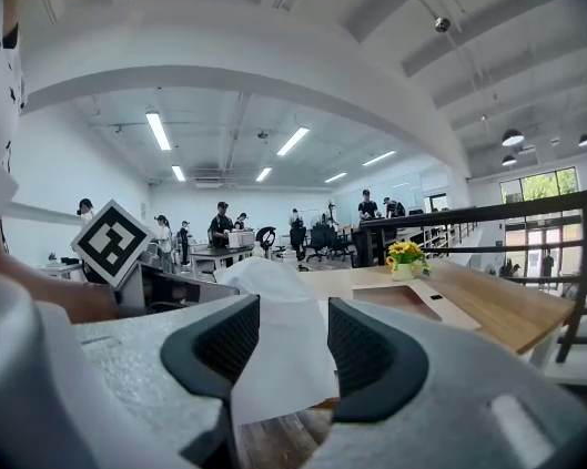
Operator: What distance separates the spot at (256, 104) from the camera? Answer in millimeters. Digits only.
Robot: 2737
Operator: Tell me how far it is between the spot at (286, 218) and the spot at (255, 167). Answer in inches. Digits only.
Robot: 83.9
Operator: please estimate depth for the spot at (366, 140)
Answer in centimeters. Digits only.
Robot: 450.8
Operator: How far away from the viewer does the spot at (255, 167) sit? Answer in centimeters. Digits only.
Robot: 554.2
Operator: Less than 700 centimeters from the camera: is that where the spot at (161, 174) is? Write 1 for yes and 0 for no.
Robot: 1
